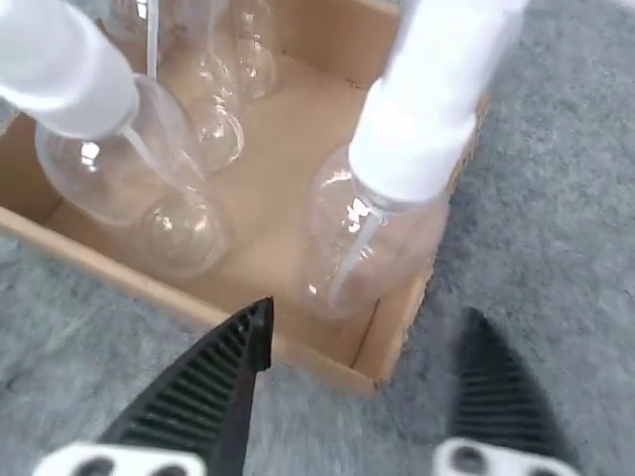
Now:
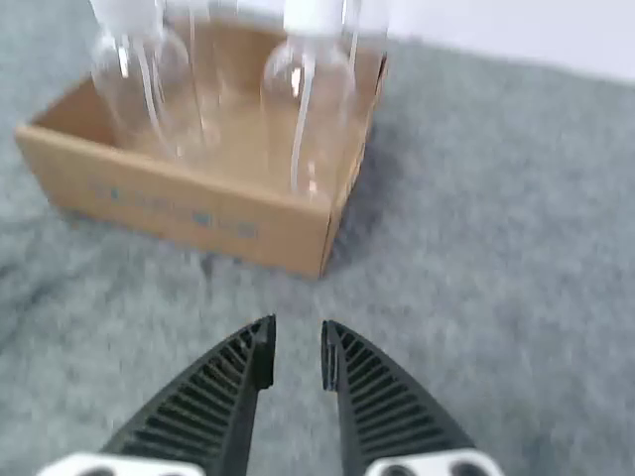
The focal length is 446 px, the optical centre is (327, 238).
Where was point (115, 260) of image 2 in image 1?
[105, 334]
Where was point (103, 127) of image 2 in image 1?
hidden
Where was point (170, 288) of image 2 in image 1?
hidden
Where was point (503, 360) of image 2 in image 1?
out of view
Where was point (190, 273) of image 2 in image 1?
hidden
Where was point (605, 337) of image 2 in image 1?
out of view
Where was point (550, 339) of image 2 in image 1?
out of view
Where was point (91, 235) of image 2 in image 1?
[77, 292]
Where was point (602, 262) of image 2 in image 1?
out of view
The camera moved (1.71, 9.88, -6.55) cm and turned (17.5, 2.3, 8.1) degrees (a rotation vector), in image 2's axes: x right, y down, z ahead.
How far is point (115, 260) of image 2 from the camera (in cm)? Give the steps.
In image 1: (105, 334)
Lens distortion: small
With the camera's turn undone = (105, 334) rotated by (-17.5, -2.3, -8.1) degrees = (78, 535)
Parallax in y = 535 − 260 = 275 px
Pixels from centre = 535 − 238 = 297 px
Depth = (focal length × move down − pixels from centre × move ahead) / parallax = (446 × 9.88 − 297 × (-6.55)) / 275 = (4406.48 − (-1945.35)) / 275 = 6351.83 / 275 = 23.1 cm
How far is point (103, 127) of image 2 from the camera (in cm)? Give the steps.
In image 1: hidden, so can't triangulate
Estimated depth ≈ 28.0 cm
